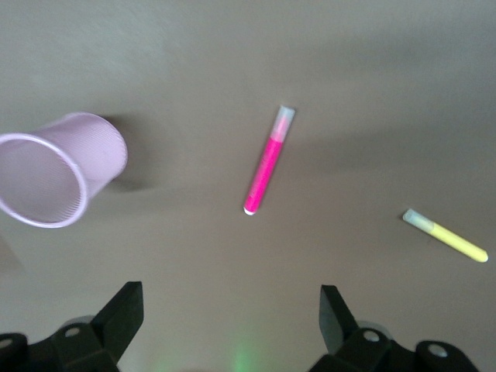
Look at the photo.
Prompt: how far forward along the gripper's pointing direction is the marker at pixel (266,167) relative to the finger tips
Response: Still 182 mm.

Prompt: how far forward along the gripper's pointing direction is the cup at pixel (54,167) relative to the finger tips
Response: Still 176 mm.

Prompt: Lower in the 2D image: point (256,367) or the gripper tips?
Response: Point (256,367) is lower in the 2D image.

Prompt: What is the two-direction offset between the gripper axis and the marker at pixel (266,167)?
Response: 28 mm to the right and 72 mm up in the end effector's frame.

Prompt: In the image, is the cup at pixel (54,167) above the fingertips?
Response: Yes.

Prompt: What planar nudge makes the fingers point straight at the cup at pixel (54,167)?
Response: 209 mm to the left and 72 mm up, then it's aligned.

